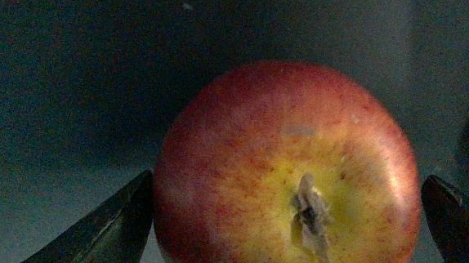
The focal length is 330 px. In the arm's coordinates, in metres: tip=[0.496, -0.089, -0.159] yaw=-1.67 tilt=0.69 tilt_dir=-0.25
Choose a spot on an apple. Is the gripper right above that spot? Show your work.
Apple: pixel (286, 190)
Where the gripper would land: (286, 184)
Offset right in the picture ≈ -0.006 m
Offset up in the picture ≈ 0.001 m
Picture right, in the arm's axes = (cos(yaw), sin(yaw)) = (cos(-1.67), sin(-1.67)) = (-0.099, -0.995)
Picture up, in the arm's axes = (-sin(yaw), cos(yaw)) = (0.995, -0.099)
Move = offset right × picture right + offset up × picture up = -0.006 × (-0.099, -0.995) + 0.001 × (0.995, -0.099) = (0.002, 0.006) m
New position = tip + move = (0.496, -0.089) + (0.002, 0.006) = (0.498, -0.083) m
Length of the move = √(0.002² + 0.006²) = 0.006 m
Lined up (within 0.02 m)? 0.006 < 0.02, so yes
